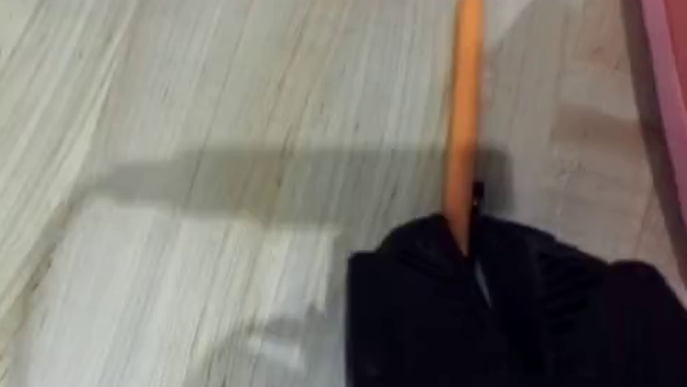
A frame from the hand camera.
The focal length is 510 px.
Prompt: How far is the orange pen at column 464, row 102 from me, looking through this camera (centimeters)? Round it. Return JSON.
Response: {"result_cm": 21}

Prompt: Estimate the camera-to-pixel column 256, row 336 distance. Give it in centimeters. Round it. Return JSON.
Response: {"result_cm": 21}

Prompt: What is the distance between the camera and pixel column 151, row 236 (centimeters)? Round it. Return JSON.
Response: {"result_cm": 21}

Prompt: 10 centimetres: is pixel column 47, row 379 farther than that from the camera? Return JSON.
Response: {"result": true}

